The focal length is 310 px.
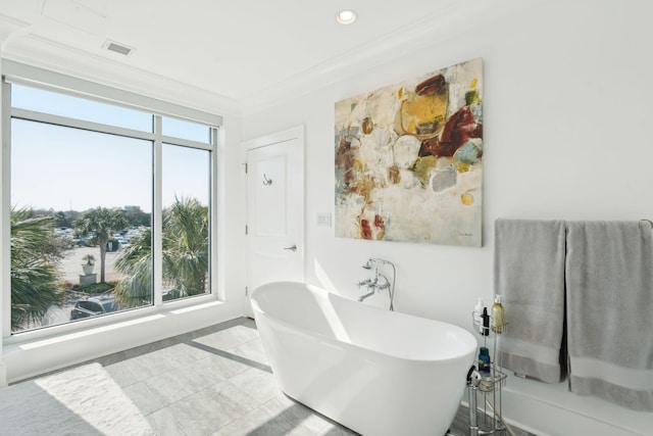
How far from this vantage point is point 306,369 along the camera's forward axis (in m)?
1.88

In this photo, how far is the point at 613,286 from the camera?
1.48 m

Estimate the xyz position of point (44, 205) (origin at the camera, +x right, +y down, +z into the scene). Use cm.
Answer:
(-235, -10, 259)

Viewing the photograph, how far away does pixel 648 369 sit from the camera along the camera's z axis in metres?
1.42

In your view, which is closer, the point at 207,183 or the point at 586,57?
the point at 586,57

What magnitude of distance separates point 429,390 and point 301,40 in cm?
239

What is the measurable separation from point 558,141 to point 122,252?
3.63 metres

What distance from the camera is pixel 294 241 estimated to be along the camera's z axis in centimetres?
319

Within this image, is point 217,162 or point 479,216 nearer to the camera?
point 479,216

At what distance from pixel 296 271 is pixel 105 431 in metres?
1.82

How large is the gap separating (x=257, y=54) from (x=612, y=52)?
7.46 ft

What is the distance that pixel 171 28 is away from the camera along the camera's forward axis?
2.16 m

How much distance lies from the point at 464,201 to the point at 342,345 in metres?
1.17

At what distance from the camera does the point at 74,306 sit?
2.78m

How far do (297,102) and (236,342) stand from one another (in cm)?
244

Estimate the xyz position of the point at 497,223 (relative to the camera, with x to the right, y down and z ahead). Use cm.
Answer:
(100, 3, 181)

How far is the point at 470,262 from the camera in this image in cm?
201

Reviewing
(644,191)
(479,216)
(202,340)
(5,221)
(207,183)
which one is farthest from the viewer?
(207,183)

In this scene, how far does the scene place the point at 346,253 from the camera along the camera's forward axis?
8.98 feet

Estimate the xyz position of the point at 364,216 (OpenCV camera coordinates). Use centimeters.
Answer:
(31, -1, 255)

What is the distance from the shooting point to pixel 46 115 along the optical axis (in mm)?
2596

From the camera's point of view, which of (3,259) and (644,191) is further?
(3,259)

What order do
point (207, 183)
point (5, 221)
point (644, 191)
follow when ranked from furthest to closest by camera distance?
point (207, 183) → point (5, 221) → point (644, 191)
